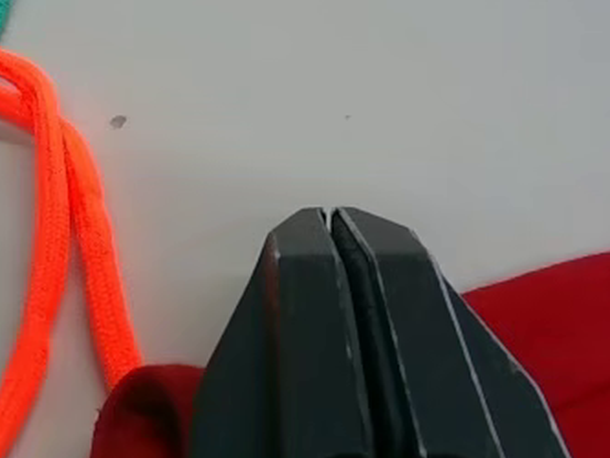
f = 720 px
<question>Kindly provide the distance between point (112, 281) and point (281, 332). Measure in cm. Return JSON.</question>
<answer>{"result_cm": 4.7}</answer>
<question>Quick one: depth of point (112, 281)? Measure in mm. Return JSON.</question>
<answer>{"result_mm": 104}</answer>
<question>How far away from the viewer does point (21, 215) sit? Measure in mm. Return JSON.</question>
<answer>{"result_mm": 116}</answer>
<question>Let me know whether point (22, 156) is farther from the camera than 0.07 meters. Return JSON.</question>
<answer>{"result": true}</answer>
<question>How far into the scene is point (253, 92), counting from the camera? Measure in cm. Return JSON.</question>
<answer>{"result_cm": 13.1}</answer>
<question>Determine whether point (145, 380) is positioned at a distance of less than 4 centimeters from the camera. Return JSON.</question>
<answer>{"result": false}</answer>
